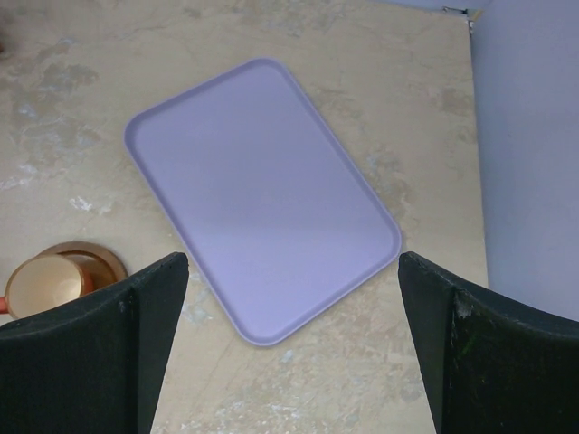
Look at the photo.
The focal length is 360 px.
* **nearer item, point (282, 137) vs point (442, 48):** point (282, 137)
* **the lavender tray at (261, 198) depth (from camera):** 16.6 inches
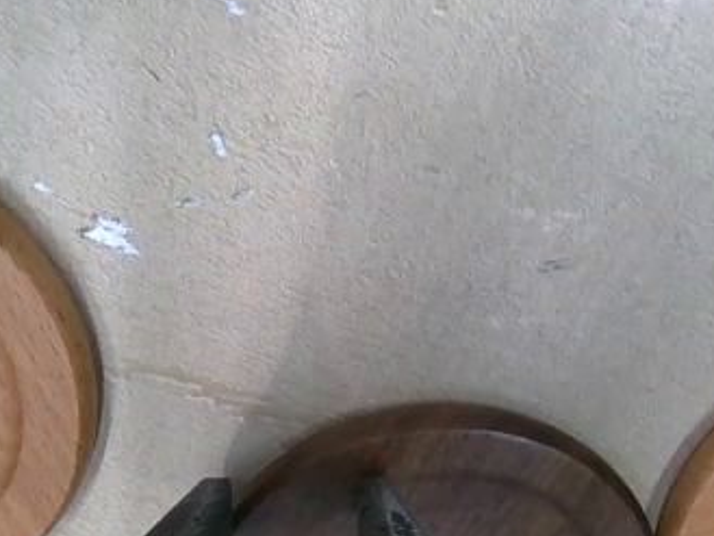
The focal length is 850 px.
* **point (378, 246) depth (from camera):** 5.4 inches
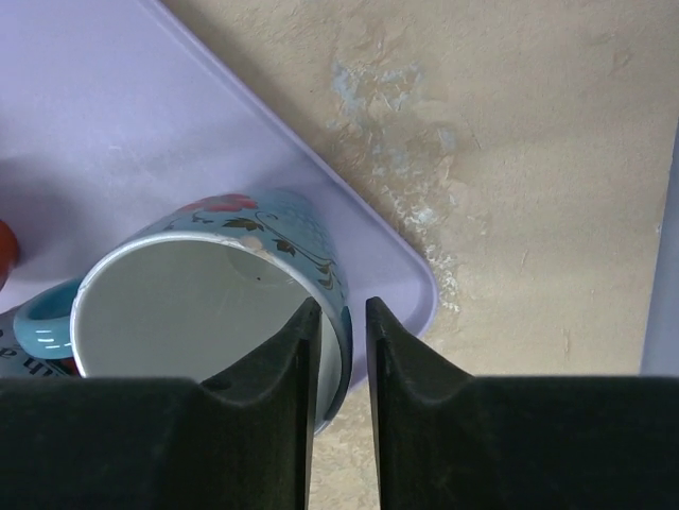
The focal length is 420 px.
* **the flowered blue cup at (202, 308) depth (from camera):** 7.0 inches
